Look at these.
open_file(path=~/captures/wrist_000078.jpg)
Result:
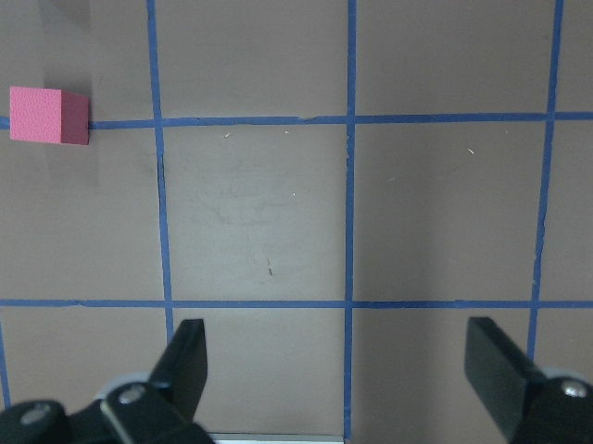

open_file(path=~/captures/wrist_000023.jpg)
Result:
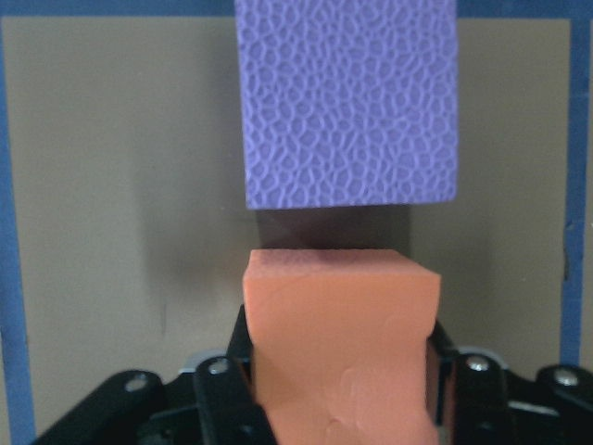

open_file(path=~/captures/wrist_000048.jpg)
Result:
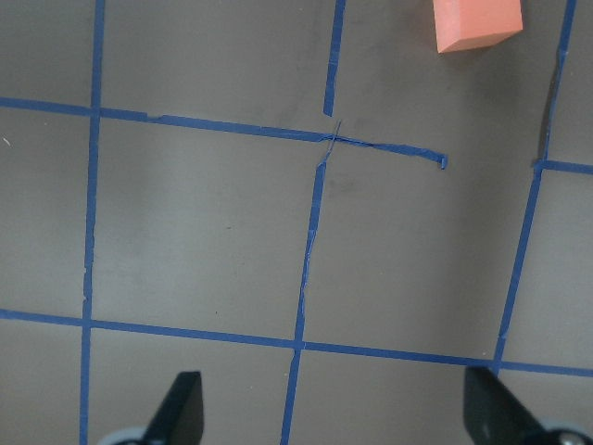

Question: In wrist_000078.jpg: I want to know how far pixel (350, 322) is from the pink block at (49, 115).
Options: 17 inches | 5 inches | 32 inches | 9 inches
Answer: 17 inches

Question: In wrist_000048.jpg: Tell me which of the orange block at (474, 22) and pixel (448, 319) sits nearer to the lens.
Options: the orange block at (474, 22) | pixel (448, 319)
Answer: the orange block at (474, 22)

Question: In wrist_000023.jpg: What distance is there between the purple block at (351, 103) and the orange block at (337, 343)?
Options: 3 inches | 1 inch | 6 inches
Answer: 3 inches

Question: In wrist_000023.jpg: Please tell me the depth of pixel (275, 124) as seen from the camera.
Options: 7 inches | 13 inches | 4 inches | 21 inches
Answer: 4 inches

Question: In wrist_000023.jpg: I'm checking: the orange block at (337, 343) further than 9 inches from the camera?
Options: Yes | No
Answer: No

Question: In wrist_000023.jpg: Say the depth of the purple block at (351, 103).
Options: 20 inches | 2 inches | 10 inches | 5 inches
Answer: 5 inches

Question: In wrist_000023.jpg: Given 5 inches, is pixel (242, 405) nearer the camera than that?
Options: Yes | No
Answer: Yes

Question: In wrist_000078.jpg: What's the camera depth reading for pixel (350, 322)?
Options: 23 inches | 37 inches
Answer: 23 inches

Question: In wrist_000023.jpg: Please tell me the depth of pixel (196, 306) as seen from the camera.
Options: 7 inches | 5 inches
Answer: 7 inches

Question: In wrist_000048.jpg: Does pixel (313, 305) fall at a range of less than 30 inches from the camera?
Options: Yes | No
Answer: Yes

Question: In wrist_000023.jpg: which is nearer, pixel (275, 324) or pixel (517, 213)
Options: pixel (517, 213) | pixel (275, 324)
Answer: pixel (275, 324)

